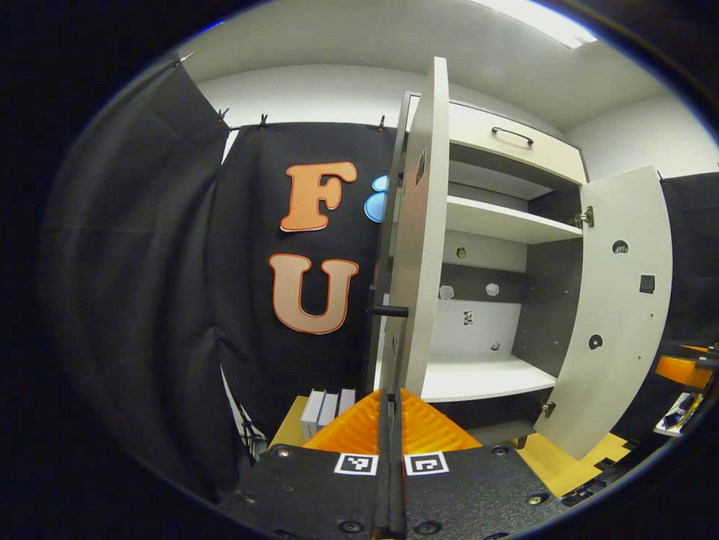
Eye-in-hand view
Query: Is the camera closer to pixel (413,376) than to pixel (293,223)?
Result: yes
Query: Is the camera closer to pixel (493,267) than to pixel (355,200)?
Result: yes
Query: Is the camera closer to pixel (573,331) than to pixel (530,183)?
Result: yes
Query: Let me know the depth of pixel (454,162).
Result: 51.3 centimeters
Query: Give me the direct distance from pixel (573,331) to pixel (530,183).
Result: 48.3 centimeters
